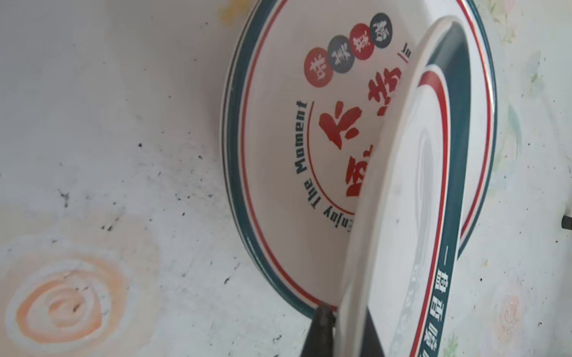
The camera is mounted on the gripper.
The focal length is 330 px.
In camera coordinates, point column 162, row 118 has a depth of 146 mm.
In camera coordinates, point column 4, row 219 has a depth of 131 mm.
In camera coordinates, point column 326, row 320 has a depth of 88 mm.
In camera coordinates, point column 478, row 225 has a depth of 280 mm.
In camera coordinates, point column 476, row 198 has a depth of 219 mm.
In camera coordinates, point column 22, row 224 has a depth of 133 mm.
